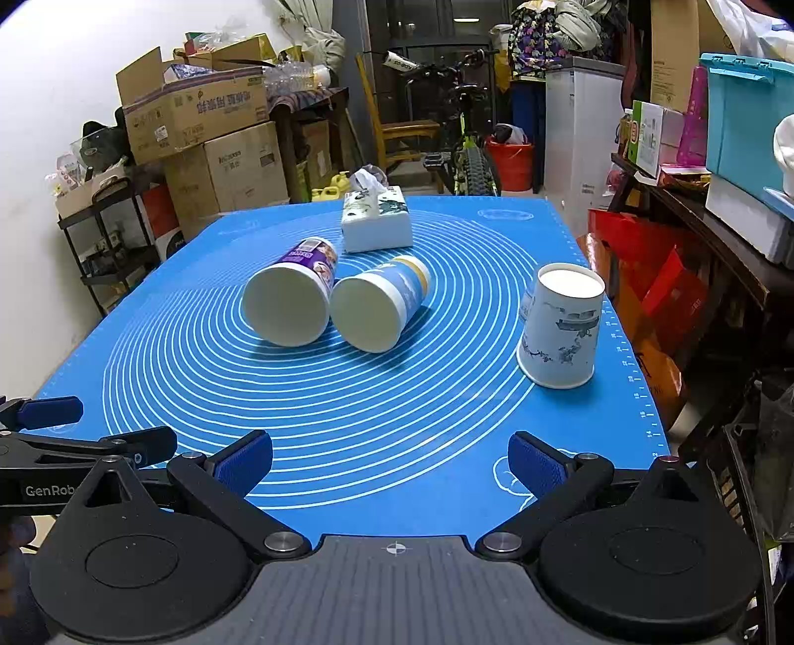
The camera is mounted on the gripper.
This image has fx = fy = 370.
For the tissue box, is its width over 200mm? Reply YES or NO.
NO

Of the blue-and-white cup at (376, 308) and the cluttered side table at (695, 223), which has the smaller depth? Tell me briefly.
Looks like the blue-and-white cup.

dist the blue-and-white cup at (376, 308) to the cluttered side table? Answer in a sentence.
That's roughly 729mm.

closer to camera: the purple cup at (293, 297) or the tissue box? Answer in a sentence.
The purple cup is the nearer one.

